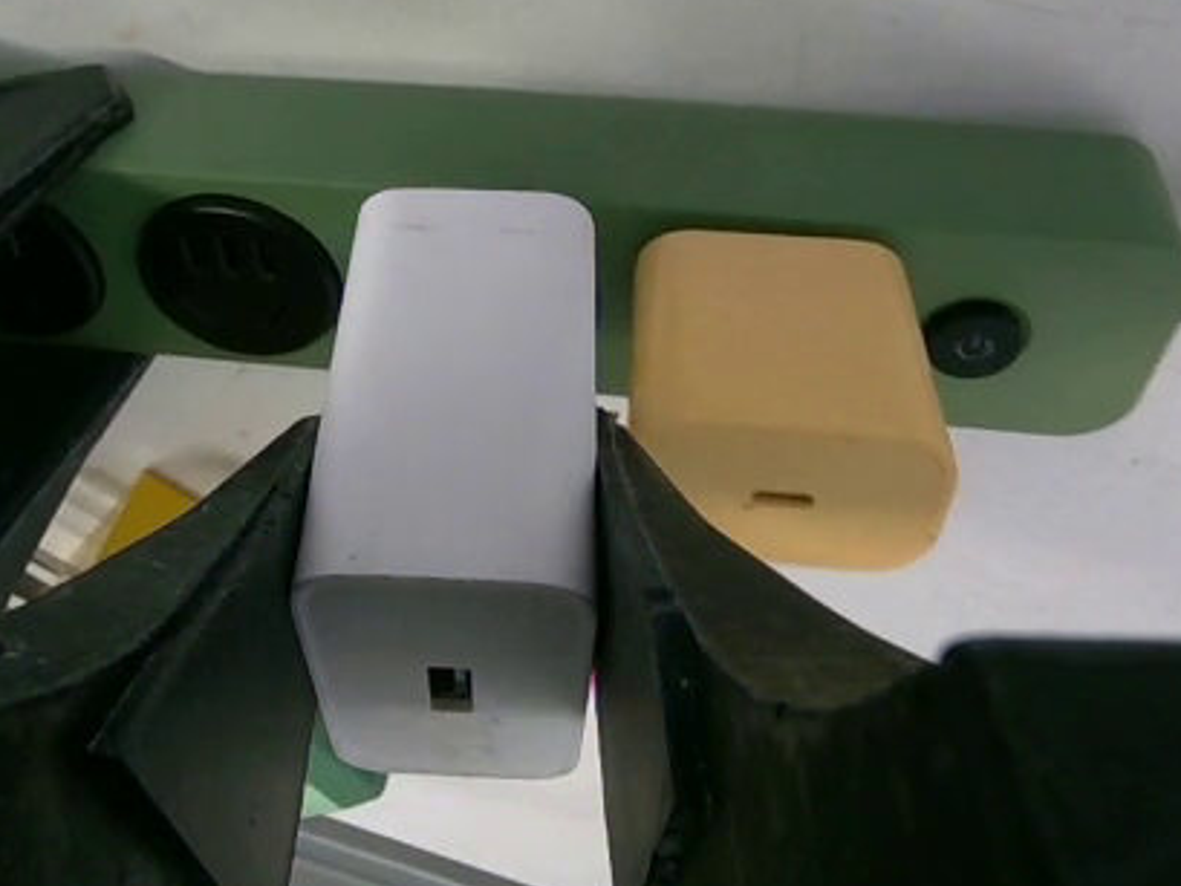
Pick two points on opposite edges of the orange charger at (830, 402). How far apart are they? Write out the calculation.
Actual span ≈ 4.0 cm
Edge pixels: (631, 394), (940, 407)
Apparent span = sqrt((940 - 631)^2 + (407 - 394)^2) = 309 px
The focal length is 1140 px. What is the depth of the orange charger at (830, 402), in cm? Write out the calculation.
Distance from the camera = focal length * actual span / apparent span = 1140 * 4.0 / 309 = 14.8 cm
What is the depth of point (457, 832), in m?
0.36
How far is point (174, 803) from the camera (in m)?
0.07
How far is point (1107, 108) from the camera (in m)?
0.19
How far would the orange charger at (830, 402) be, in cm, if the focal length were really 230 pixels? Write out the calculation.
Distance from the camera = focal length * actual span / apparent span = 230 * 4.0 / 309 = 3.0 cm
